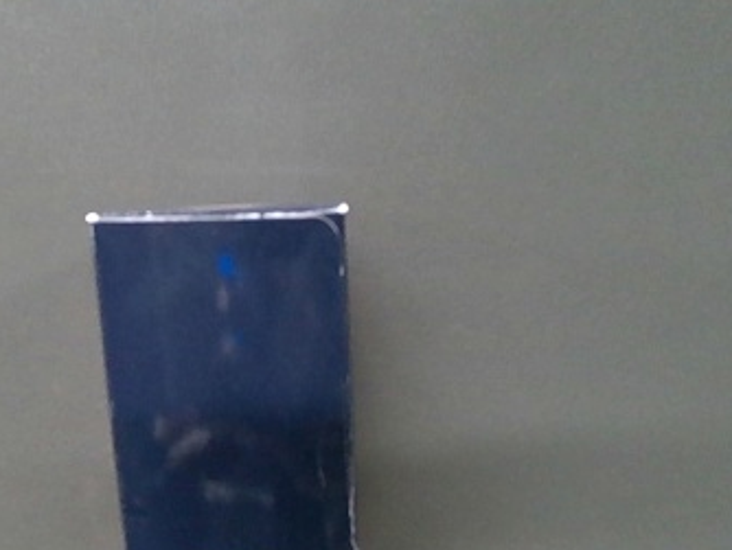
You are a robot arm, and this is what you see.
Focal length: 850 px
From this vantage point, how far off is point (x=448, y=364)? around 27.4 cm
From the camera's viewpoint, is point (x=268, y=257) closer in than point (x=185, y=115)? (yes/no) yes
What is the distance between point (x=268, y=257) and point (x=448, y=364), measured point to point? around 14.1 cm
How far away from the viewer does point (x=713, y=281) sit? around 28.1 cm
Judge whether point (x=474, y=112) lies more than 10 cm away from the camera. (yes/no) yes
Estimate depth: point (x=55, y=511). around 26.3 cm
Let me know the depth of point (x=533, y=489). around 28.0 cm
